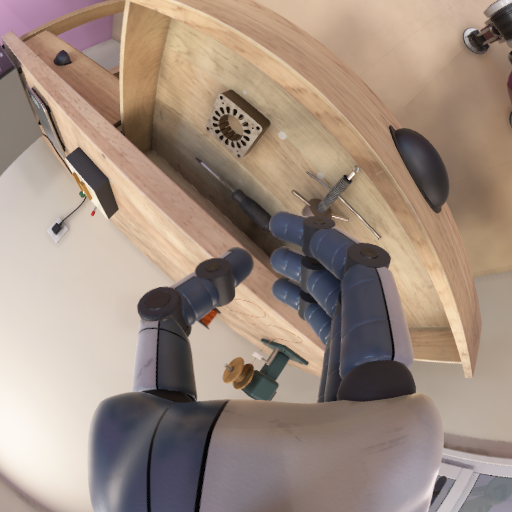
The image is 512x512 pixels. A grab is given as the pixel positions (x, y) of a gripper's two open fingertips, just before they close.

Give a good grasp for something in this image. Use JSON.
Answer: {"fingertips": [[239, 124], [259, 102]]}

